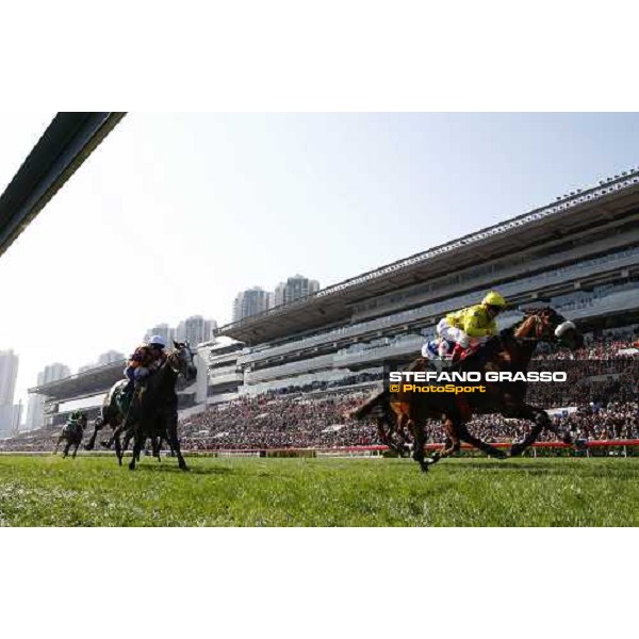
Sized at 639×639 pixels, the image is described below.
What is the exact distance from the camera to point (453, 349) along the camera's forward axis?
8516mm

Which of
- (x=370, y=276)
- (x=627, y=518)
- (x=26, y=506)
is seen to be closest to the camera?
(x=627, y=518)

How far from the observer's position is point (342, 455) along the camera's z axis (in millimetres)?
10633

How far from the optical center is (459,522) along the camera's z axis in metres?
5.32

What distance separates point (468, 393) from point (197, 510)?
14.2 feet

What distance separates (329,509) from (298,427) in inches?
232

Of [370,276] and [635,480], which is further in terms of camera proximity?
[370,276]

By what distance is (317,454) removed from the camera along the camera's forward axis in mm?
10898

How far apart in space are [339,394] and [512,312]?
4.57m

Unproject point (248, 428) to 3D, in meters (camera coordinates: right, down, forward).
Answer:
(-1.68, 2.58, 12.67)

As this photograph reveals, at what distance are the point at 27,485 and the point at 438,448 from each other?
6360 millimetres

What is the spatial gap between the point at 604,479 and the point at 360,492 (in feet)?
10.0

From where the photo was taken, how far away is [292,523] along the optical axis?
5527 millimetres

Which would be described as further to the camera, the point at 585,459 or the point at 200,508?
the point at 585,459

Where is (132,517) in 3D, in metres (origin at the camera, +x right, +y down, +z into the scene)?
(-1.96, 2.07, 5.61)

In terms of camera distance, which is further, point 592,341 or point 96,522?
point 592,341

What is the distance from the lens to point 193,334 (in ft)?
33.6

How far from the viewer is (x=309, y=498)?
611 centimetres

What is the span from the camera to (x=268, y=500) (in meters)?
6.18

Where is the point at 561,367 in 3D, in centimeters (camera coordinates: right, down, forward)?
(356, 71, 787)

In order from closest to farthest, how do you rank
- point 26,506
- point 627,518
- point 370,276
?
1. point 627,518
2. point 26,506
3. point 370,276

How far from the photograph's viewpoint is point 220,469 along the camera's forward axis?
9.98 metres

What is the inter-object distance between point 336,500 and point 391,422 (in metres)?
3.56
